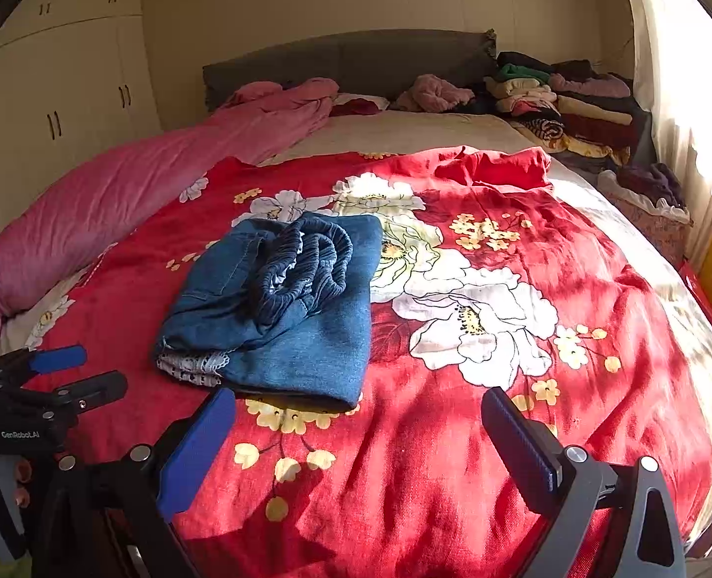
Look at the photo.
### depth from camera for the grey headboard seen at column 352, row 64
163cm

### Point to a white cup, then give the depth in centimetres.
I don't see the white cup anywhere in the frame.

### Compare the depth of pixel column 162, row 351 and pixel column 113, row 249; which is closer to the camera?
pixel column 162, row 351

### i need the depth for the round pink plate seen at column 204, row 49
I can't find the round pink plate in this picture.

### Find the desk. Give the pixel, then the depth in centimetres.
This photo doesn't show any desk.

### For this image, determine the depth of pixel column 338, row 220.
35cm

